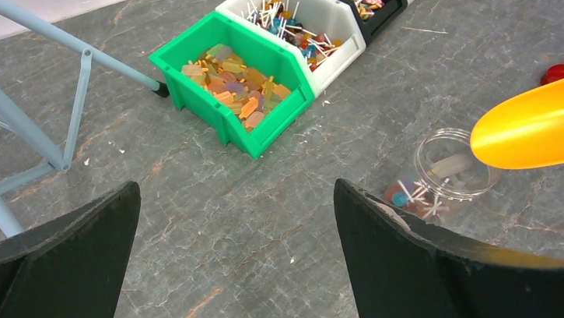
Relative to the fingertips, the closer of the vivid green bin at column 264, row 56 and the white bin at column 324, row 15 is the vivid green bin.
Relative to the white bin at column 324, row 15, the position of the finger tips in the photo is lower.
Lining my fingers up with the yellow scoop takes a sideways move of 8.4in to the right.
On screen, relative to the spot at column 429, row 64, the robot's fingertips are lower.
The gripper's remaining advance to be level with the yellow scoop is 3.3in.
